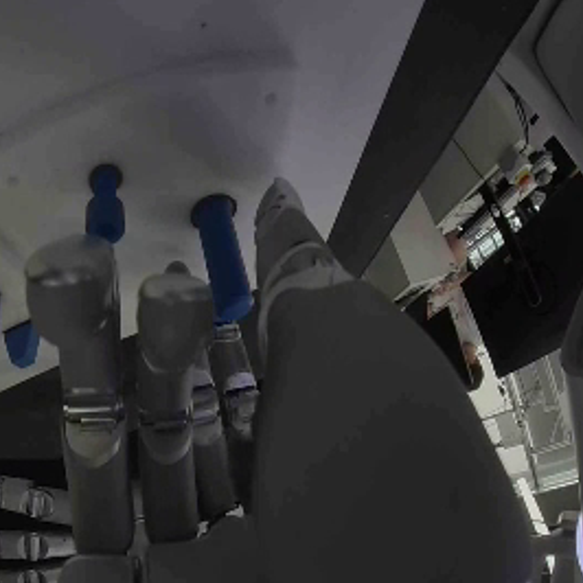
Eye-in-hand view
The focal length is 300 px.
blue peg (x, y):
[222, 250]
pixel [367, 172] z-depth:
17 centimetres
